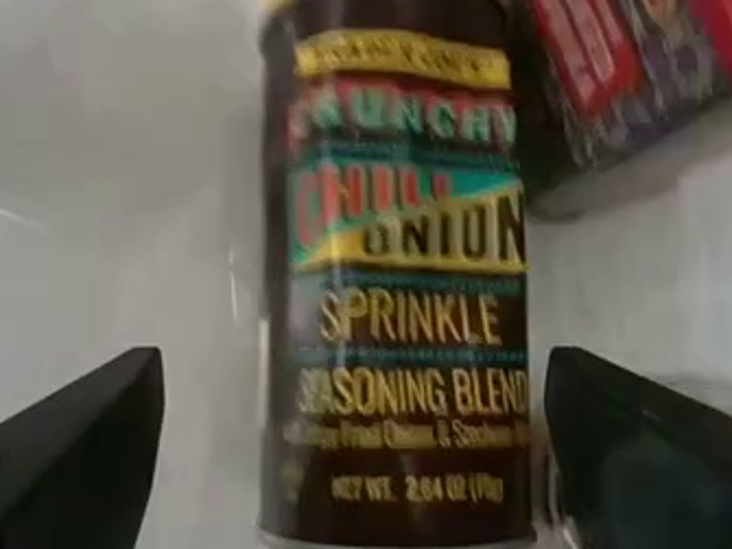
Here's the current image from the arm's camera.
Prompt: For the red paprika tin at x=698, y=12, what's the left/right correction for the gripper? Reply in plain English.
Response: The side-to-side move that centers the gripper on the red paprika tin at x=698, y=12 is 0.045 m right.

Prompt: How far left/right must the TCP travel to sit in line with the yellow-lidded seasoning jar at x=398, y=243? Reply in plain English.
Response: The arm's lateral step to align the jaws with the yellow-lidded seasoning jar at x=398, y=243 is 0.006 m right.

Prompt: If we only count the gripper's forward direction, how far is the yellow-lidded seasoning jar at x=398, y=243 from the fingertips? Reply in plain English.
Response: Moving straight along its axis, the tool tip reaches the level of the yellow-lidded seasoning jar at x=398, y=243 after 0.010 m.

